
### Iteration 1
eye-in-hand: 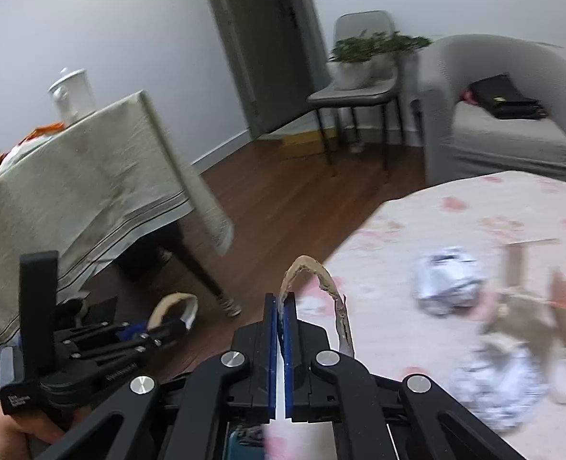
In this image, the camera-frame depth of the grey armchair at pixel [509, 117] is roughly 80.3cm.

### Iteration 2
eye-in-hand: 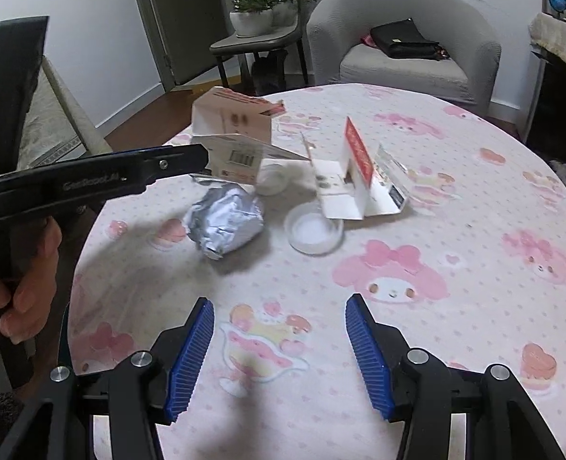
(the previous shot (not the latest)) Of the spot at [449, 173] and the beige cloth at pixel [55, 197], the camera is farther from the spot at [449, 173].
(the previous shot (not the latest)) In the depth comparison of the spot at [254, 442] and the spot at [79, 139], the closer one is the spot at [79, 139].
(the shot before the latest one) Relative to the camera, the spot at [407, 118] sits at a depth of 151.2cm.
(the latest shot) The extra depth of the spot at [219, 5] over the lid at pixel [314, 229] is 199.4cm.
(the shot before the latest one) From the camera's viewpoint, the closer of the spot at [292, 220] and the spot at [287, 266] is the spot at [287, 266].
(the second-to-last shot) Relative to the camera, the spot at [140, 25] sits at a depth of 140.6cm.
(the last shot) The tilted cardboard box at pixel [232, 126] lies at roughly 19.0cm from the camera.
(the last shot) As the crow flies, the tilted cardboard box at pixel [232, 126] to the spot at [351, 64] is 94.6cm.
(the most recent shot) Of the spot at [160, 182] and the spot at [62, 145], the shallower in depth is the spot at [160, 182].
